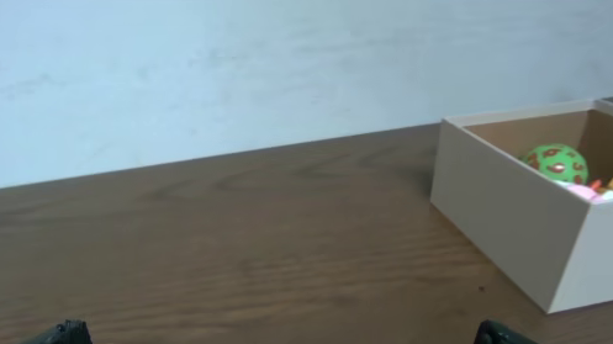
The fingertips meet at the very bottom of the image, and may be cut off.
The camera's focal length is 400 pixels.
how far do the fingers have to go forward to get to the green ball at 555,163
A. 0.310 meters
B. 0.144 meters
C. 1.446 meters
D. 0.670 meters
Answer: A
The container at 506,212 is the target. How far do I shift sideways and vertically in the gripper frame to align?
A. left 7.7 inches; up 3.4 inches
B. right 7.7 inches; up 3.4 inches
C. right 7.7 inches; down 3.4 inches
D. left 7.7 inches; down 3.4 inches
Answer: C
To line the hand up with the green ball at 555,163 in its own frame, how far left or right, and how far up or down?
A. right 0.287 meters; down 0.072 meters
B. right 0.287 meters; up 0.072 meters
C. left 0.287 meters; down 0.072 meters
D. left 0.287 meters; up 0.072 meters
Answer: A
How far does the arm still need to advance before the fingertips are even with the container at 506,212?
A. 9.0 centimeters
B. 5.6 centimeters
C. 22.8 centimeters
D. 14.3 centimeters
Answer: C
